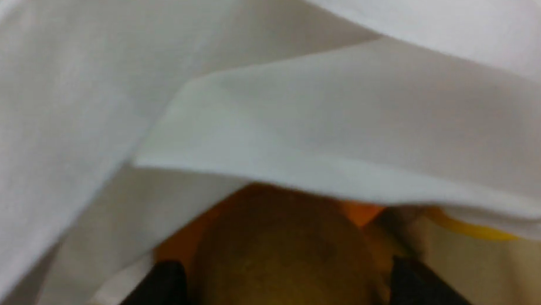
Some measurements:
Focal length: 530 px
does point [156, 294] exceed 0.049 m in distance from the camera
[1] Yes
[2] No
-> [1]
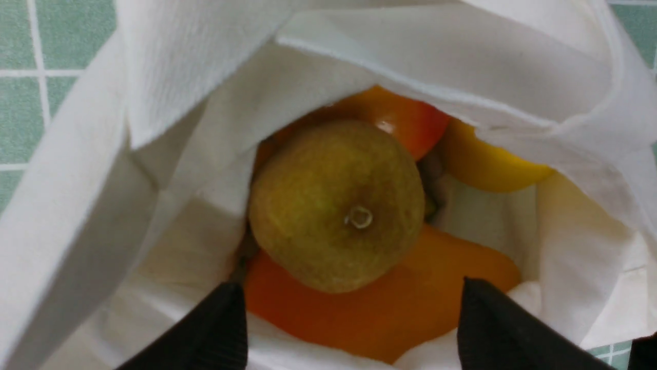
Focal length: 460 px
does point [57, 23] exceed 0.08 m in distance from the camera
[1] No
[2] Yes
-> [2]
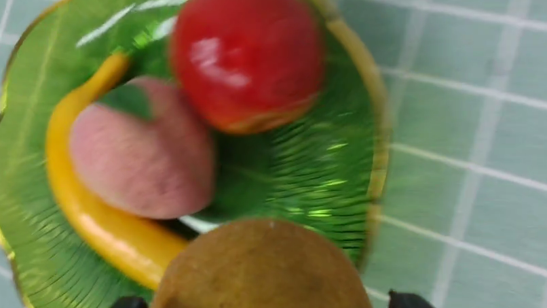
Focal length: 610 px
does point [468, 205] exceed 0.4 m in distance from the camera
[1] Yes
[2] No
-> [2]
